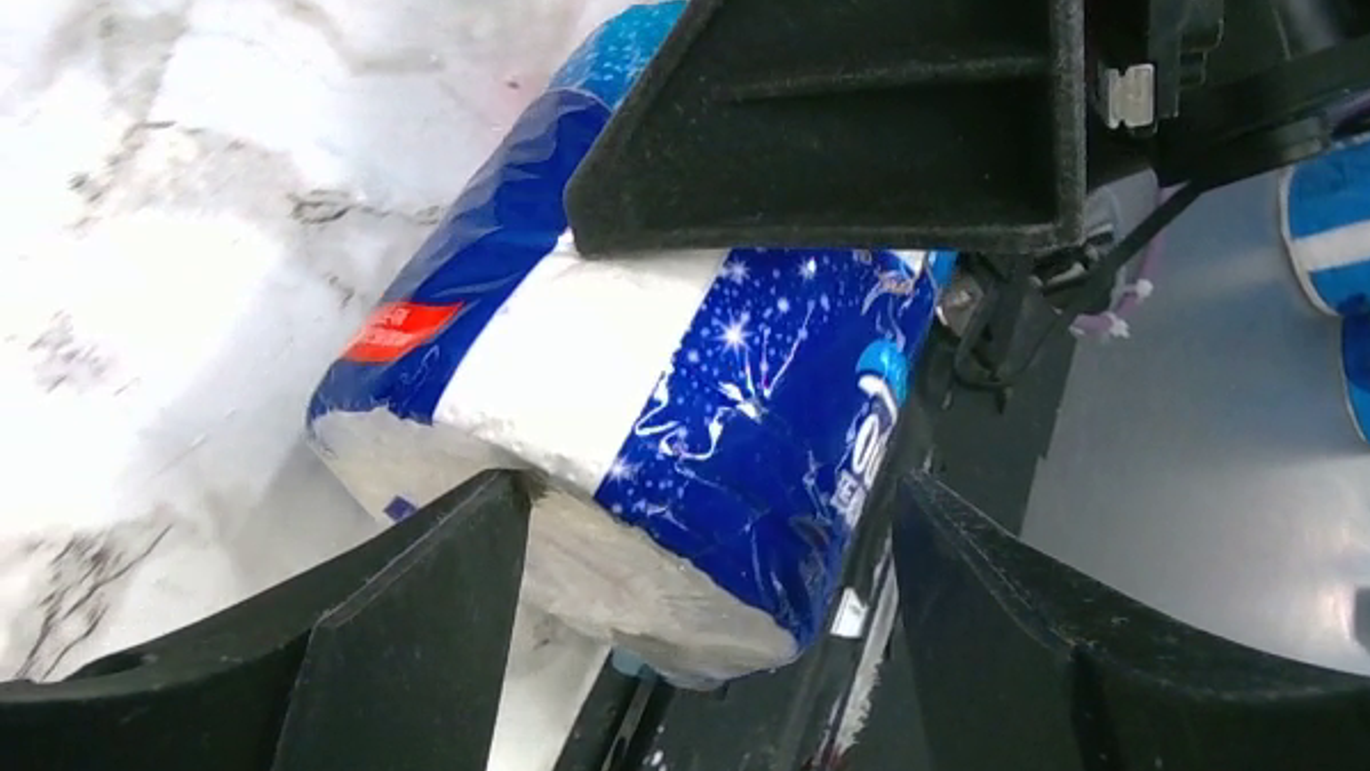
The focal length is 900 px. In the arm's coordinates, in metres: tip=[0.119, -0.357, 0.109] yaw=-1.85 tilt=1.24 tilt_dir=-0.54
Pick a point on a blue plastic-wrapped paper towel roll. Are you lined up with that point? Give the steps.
Blue plastic-wrapped paper towel roll: at (698, 403)
Where the gripper would land if lowered vertically: (699, 494)
Error right in the image ≈ -0.005 m
Error up in the image ≈ 0.013 m
Image right, in the arm's axes = (cos(yaw), sin(yaw)) = (cos(-1.85), sin(-1.85)) = (-0.276, -0.961)
Image up, in the arm's axes = (-sin(yaw), cos(yaw)) = (0.961, -0.276)
Move = error right × image right + error up × image up = -0.005 × (-0.276, -0.961) + 0.013 × (0.961, -0.276) = (0.014, 0.001) m
Target = tip + move = (0.119, -0.357) + (0.014, 0.001) = (0.133, -0.356) m
Length of the move = √(0.014² + 0.001²) = 0.014 m
Lined up (within 0.02 m)? 0.014 < 0.02, so yes
